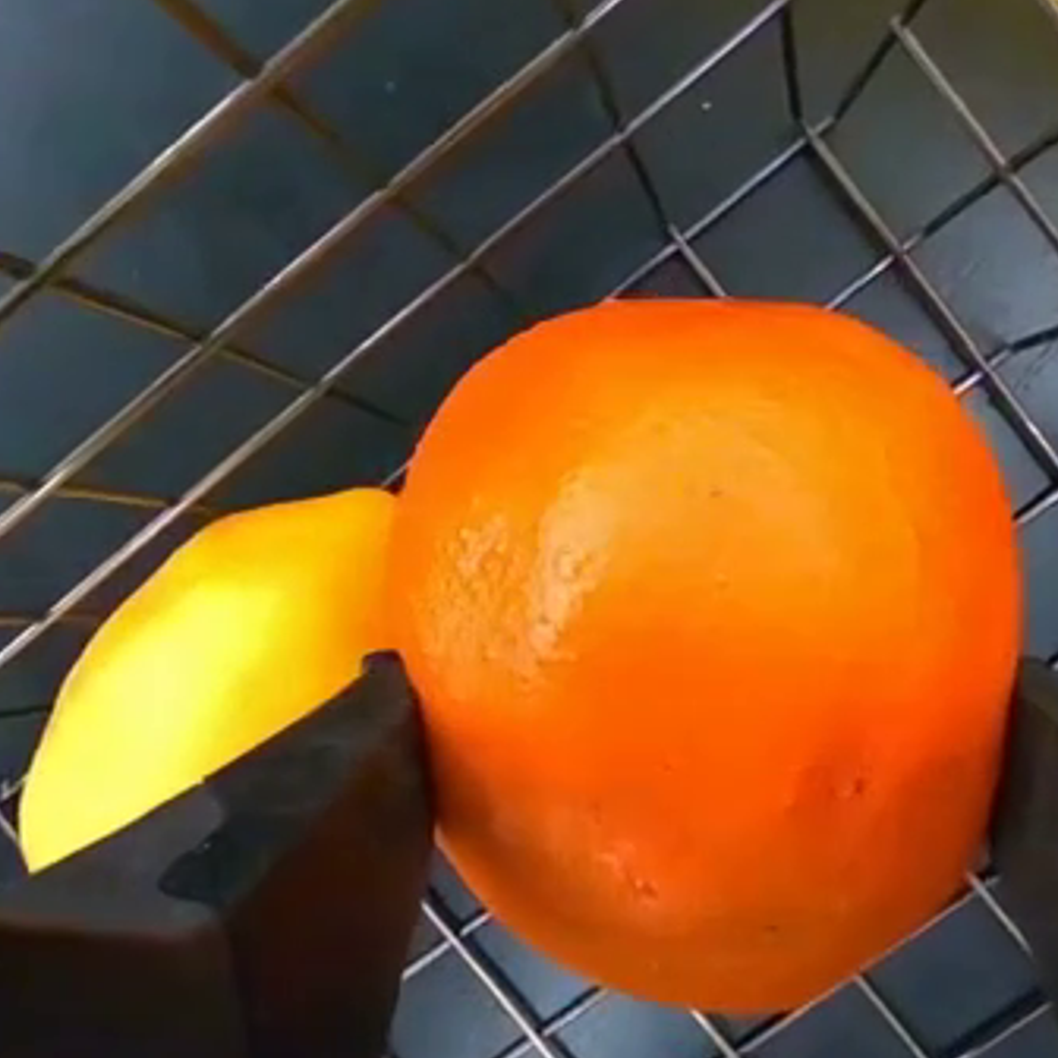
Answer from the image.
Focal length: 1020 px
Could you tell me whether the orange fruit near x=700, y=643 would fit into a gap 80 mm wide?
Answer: Yep
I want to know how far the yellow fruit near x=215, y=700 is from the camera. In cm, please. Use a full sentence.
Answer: The estimated depth of the yellow fruit near x=215, y=700 from the camera is 13.7 cm.
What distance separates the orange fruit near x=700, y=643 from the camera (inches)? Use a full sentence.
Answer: The camera sees the orange fruit near x=700, y=643 at a depth of 3.3 in.
